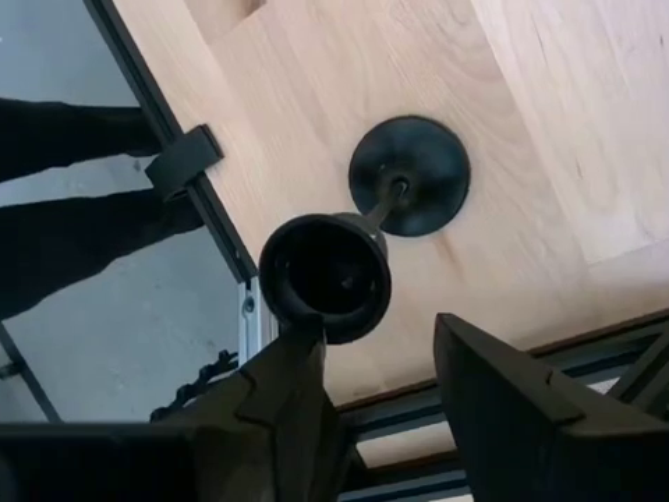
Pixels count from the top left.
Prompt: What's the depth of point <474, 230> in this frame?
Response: 0.267 m

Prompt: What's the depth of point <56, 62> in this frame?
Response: 1.239 m

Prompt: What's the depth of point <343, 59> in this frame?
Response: 0.261 m

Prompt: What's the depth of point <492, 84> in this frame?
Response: 0.240 m

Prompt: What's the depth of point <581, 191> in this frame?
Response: 0.242 m

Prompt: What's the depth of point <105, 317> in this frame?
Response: 1.483 m

